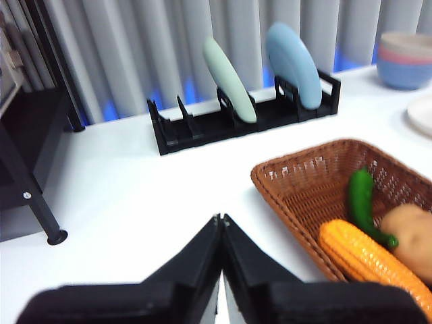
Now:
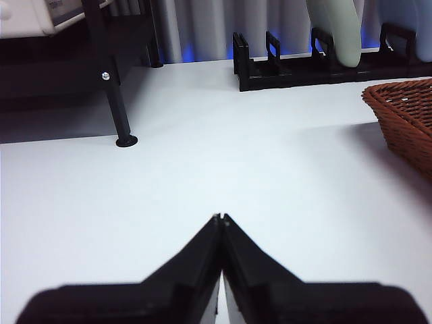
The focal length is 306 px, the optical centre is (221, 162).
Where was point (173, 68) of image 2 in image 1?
[96, 131]
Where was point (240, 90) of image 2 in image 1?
[160, 154]
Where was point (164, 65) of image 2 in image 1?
[86, 127]
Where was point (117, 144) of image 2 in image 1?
[48, 242]
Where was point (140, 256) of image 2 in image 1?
out of view
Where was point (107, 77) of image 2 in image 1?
[29, 196]
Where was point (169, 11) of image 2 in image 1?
[83, 79]
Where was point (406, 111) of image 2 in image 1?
[287, 178]
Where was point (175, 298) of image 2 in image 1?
on the gripper
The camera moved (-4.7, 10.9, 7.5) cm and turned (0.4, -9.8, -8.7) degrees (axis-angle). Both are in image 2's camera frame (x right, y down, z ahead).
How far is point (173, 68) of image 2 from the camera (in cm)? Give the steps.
Match in image 1: (96, 131)
Lens distortion: small
With the camera's turn undone = (96, 131) rotated by (-0.4, 9.8, 8.7) degrees = (159, 121)
Parallax in y = 121 - 68 = 53 px
Pixels from centre = 121 - 162 = -41 px
Depth = (focal length · move down - pixels from centre · move ahead) / parallax = (306 · 10.9 - (-41) · 7.5) / 53 = (3335.4 - (-307.5)) / 53 = 3642.9 / 53 = 68.7 cm
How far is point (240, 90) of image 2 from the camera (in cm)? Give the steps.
Match in image 1: (160, 154)
Lens distortion: small
With the camera's turn undone = (160, 154) rotated by (-0.4, 9.8, 8.7) degrees = (215, 151)
Parallax in y = 151 - 90 = 61 px
Pixels from centre = 151 - 162 = -11 px
Depth = (focal length · move down - pixels from centre · move ahead) / parallax = (306 · 10.9 - (-11) · 7.5) / 61 = (3335.4 - (-82.5)) / 61 = 3417.9 / 61 = 56.0 cm
